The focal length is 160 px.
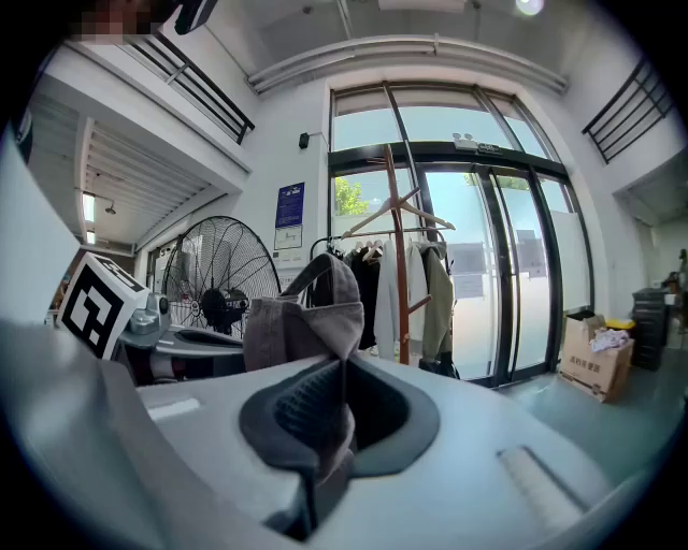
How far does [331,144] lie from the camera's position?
171.1 cm

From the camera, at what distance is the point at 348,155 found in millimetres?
1610

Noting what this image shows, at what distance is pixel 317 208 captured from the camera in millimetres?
1354

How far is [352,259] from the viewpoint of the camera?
3.357ft

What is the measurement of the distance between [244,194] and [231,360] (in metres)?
2.140

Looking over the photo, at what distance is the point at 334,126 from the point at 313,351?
8.891 feet

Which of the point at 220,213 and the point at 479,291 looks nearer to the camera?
the point at 479,291

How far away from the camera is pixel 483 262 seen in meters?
1.283

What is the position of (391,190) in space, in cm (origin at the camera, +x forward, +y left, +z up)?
(56.1, -17.1, 31.7)

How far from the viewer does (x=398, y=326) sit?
0.869m

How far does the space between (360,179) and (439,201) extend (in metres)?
0.874

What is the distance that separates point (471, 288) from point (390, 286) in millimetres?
985

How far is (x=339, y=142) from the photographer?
5.699ft

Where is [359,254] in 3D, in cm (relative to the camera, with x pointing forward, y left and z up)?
(103.4, -8.5, 13.4)

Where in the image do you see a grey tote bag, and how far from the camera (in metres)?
[306, 312], 0.111 metres

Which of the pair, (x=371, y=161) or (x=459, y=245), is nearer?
(x=459, y=245)

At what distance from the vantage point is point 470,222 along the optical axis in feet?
4.398

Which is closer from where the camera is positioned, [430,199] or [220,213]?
[430,199]
